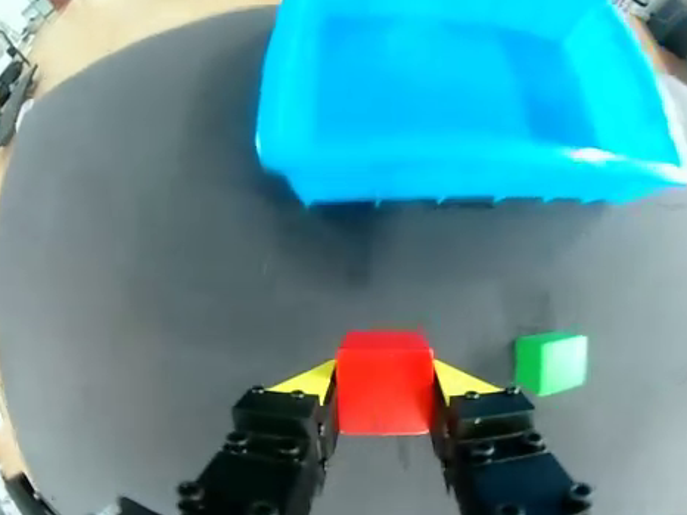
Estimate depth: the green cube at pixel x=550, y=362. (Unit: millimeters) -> 121 mm
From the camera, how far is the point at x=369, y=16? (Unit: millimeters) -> 172 mm
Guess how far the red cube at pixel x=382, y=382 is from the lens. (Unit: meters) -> 0.093 m
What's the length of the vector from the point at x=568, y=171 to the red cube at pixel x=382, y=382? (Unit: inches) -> 4.7 in
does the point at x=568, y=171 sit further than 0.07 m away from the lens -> yes
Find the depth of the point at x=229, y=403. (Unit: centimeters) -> 15.6 cm
